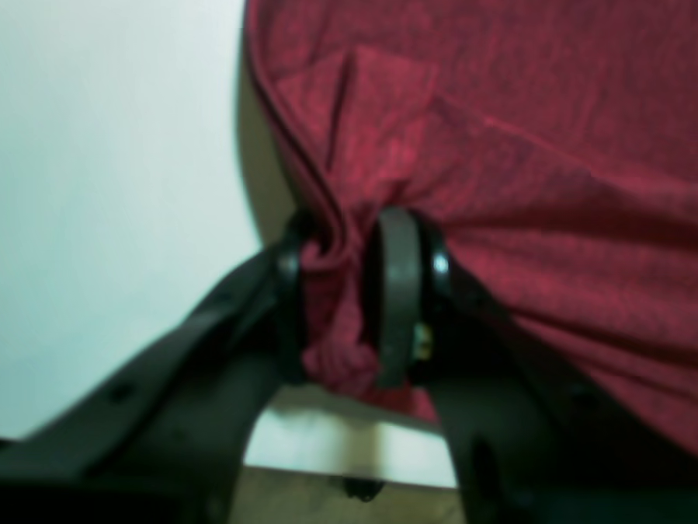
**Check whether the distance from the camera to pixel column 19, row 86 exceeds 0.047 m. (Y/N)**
Y.

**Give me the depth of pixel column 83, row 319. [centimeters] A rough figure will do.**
11 cm.

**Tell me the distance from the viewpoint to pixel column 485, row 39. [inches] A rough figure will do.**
5 in.

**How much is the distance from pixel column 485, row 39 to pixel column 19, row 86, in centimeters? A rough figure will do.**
12 cm.

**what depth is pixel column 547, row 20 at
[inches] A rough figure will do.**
5 in.

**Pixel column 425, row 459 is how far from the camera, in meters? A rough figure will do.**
0.13 m.

